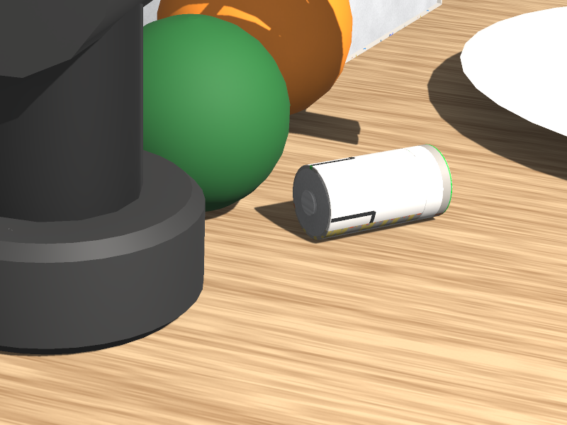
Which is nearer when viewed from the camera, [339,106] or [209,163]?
[209,163]

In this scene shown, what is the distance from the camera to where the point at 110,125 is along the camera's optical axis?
42.5cm

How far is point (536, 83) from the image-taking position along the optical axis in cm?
64.6

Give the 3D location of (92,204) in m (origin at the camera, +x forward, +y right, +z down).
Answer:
(0.431, -0.055, -0.002)

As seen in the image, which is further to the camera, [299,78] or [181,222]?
[299,78]

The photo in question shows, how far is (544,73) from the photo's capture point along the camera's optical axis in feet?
2.180

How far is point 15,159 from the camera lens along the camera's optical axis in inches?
16.61

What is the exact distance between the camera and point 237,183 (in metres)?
0.502

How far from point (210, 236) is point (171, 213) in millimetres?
72

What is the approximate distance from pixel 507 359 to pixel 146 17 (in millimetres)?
330

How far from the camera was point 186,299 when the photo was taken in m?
0.446

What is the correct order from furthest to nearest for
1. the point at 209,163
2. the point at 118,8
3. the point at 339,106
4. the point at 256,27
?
1. the point at 339,106
2. the point at 256,27
3. the point at 209,163
4. the point at 118,8

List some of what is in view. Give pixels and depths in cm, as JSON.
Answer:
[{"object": "battery", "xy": [371, 191], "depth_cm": 50.2}]

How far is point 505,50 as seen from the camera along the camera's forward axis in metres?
0.675

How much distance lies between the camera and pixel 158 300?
0.434 m

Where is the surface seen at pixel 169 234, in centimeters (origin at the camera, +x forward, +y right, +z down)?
(43.0, -3.3, 0.6)

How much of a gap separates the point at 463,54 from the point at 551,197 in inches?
4.81

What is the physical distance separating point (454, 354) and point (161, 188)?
0.102 m
